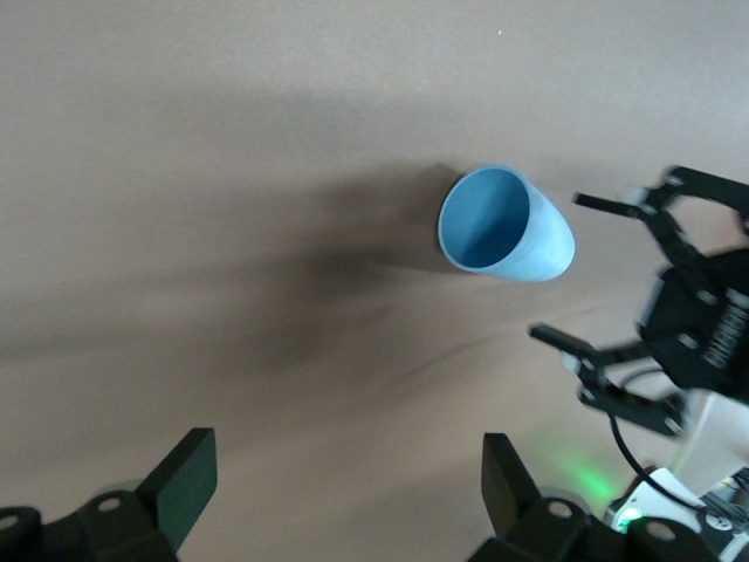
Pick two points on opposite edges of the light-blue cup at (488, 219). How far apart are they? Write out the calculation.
True size: about 11.1 cm
Edge pixels: (441, 210), (572, 235)
Apparent size = sqrt((572 - 441)^2 + (235 - 210)^2) = 133 px
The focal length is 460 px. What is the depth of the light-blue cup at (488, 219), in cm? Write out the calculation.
Distance = focal length * true size / apparent size = 460 * 11.1 / 133 = 38.4 cm
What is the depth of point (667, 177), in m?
0.243
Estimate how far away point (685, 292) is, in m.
0.241
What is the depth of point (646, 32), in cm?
40.0
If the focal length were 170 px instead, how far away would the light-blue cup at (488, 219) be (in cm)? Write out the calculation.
Distance = focal length * true size / apparent size = 170 * 11.1 / 133 = 14.2 cm
